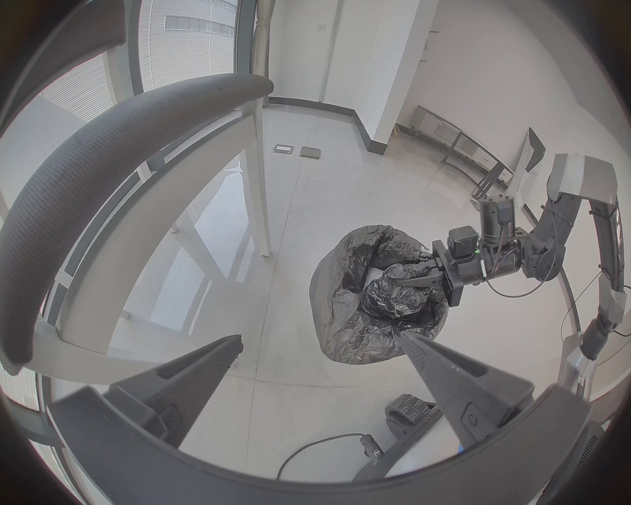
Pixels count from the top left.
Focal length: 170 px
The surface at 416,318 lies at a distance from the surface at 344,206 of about 56.0 cm.
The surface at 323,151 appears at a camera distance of 99.8 cm.
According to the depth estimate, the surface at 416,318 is 24.9 cm from the camera.
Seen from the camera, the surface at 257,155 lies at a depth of 25.8 cm.
